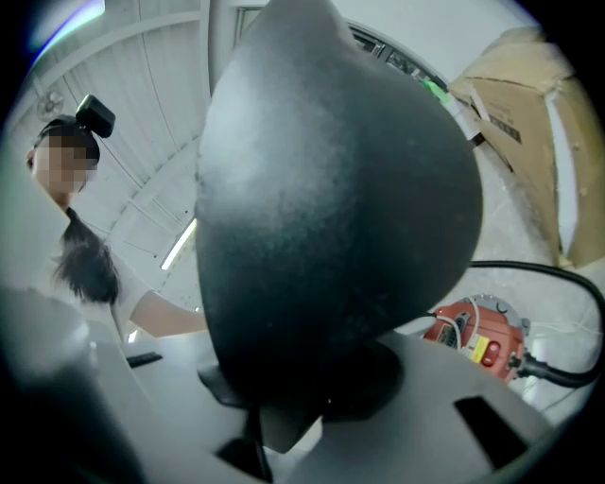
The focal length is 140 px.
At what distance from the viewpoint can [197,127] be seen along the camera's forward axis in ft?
4.698

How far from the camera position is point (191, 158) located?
170.5 centimetres
